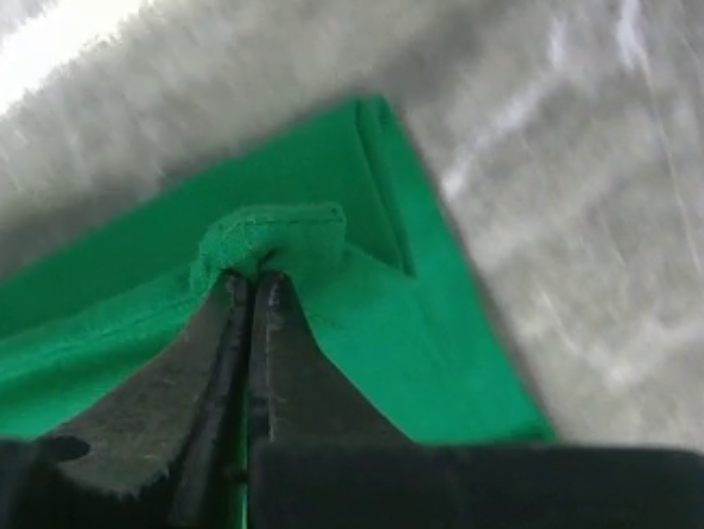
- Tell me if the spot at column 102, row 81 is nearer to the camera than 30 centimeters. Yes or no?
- Yes.
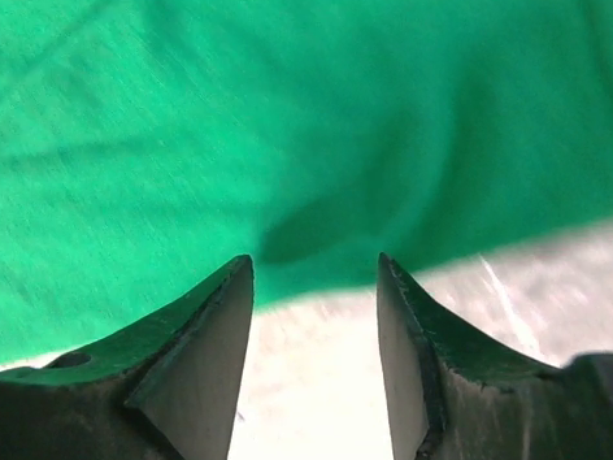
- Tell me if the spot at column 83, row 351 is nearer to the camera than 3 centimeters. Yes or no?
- No.
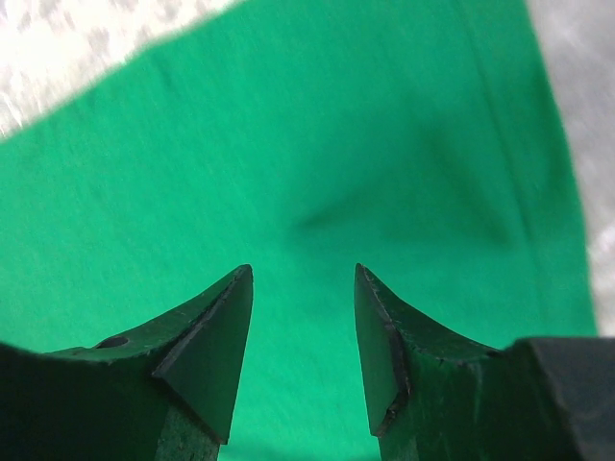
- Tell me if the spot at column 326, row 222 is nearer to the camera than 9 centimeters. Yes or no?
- No.
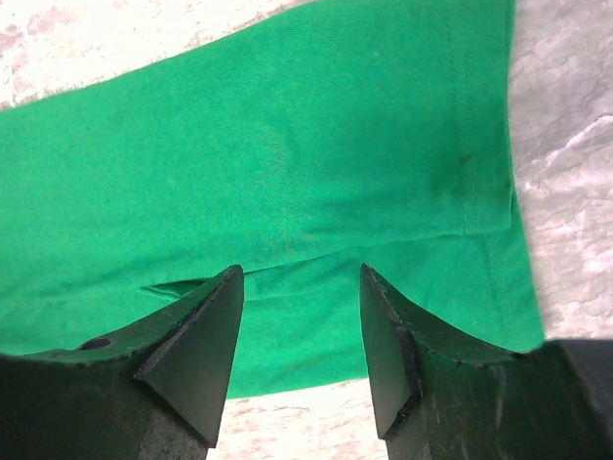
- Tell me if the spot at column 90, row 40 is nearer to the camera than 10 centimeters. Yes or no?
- No.
